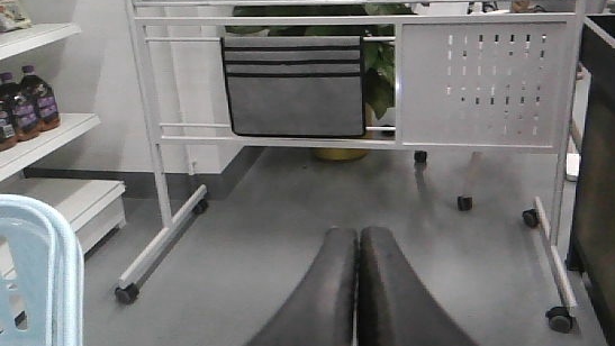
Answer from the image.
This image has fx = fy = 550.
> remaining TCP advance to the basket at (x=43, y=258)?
7.9 in ahead.
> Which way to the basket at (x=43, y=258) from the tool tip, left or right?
It's left for the basket at (x=43, y=258).
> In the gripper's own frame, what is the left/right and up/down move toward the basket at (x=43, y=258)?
You'd move 7.7 in left and 5.2 in down.
